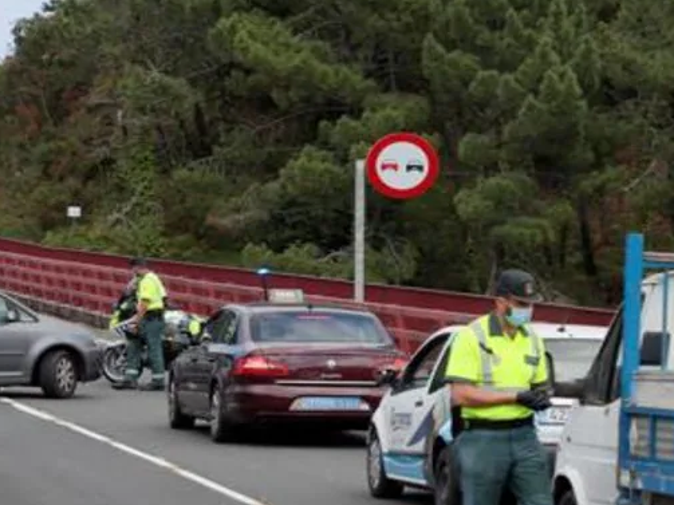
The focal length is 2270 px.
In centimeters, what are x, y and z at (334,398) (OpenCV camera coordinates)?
(-2, 135, 2099)

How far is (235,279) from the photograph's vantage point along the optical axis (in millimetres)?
40273

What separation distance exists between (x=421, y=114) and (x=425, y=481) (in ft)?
128

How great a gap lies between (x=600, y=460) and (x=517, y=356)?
691 mm

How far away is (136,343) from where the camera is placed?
2998 centimetres

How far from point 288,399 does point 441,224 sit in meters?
37.3

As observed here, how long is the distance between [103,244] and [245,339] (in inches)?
1858

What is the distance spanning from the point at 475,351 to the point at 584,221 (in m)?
43.8

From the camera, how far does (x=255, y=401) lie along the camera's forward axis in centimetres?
2097

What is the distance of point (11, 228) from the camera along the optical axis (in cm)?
7727

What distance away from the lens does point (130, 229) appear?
68.4 metres

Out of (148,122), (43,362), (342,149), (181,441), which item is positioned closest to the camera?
(181,441)

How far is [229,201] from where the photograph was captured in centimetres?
6000

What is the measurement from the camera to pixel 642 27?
52317mm

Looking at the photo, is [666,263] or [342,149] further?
[342,149]

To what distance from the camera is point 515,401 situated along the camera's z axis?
11.1 m

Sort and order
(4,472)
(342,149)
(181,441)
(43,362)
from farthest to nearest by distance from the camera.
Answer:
(342,149), (43,362), (181,441), (4,472)

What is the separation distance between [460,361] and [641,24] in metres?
42.1

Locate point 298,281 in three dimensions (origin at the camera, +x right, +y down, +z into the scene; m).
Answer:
(-0.62, 0.47, 36.50)

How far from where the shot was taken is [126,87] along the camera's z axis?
204ft

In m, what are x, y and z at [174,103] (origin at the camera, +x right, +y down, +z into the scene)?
(-4.39, -4.03, 61.49)

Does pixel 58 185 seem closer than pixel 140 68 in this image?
No
